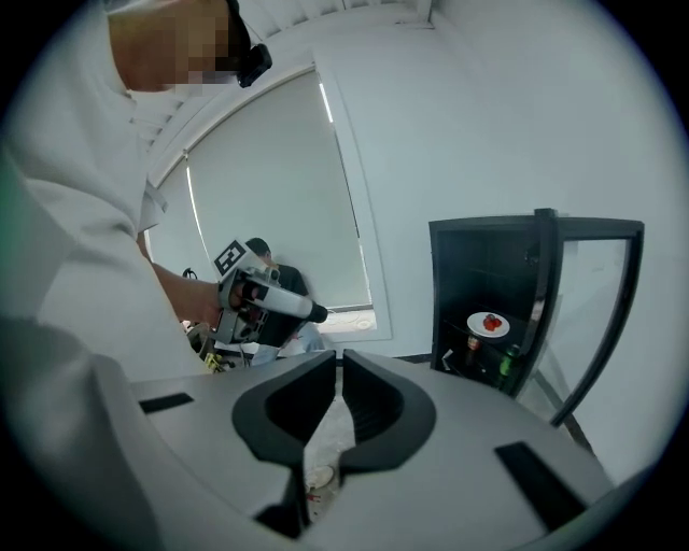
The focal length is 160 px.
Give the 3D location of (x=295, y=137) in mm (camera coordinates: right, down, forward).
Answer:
(-384, -1072, 1014)

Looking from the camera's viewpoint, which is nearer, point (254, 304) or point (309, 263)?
point (254, 304)

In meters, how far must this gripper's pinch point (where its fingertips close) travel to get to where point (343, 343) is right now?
1.289

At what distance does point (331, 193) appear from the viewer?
43.38 inches

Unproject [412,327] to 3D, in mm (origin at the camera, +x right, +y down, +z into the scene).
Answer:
(502, 393, 1120)

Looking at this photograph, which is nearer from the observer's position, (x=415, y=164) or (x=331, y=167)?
(x=415, y=164)

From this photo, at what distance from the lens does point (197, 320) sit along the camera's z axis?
0.685 feet

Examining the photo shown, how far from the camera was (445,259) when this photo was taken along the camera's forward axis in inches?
21.12

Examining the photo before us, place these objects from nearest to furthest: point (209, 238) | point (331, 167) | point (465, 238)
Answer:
point (465, 238) → point (331, 167) → point (209, 238)

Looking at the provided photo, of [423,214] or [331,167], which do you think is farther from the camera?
[331,167]

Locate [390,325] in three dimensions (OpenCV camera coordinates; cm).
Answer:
(33.6, 37.8, 115.2)

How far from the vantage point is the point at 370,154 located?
32.82 inches

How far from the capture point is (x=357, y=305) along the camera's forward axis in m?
1.334

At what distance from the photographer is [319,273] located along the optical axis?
1314 mm

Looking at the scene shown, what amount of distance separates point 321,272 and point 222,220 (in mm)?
1179

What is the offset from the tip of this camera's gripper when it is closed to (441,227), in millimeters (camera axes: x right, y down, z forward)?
(327, -209, 373)

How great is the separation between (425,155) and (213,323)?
1.172 meters

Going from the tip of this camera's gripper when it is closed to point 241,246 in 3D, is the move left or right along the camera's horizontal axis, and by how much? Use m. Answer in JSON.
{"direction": "left", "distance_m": 0.159}

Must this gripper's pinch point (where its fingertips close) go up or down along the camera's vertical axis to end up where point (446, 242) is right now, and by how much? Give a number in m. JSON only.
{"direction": "up", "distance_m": 0.167}

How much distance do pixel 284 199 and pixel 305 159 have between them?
0.347 metres

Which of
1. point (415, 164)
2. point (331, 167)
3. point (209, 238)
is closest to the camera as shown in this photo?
point (415, 164)

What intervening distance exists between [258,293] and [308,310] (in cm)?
7.2

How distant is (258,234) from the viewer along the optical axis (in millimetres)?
1321

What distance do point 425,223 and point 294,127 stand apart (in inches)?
48.42

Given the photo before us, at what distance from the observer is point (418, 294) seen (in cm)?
103.6

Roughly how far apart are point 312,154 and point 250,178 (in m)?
0.607

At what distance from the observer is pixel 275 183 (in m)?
1.157
